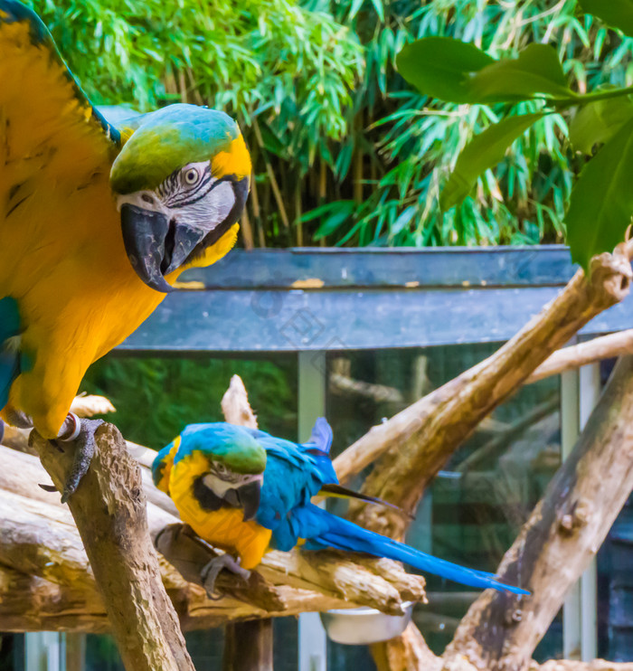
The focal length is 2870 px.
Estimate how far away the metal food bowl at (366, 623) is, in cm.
551.8
